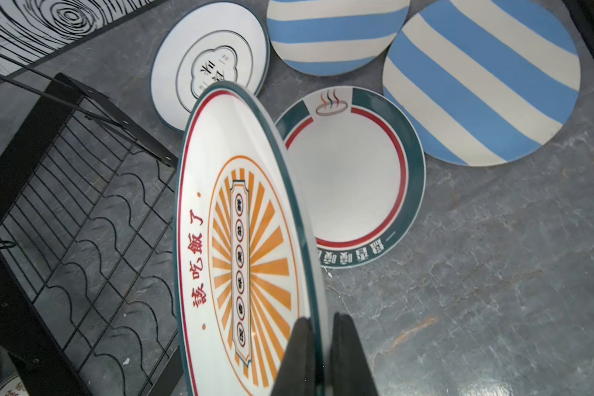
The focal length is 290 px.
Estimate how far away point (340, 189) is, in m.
0.36
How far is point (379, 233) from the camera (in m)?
0.33
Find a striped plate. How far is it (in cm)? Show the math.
Pixel: (481, 67)
Endpoints: (434, 3), (536, 149)
Apparent span = sqrt((536 - 434)**2 + (149 - 3)**2) = 178 px
Physical span ~ 20.0 cm
Depth = focal length * physical span / apparent span = 290 * 20.0 / 178 = 32.6 cm
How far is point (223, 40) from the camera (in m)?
0.45
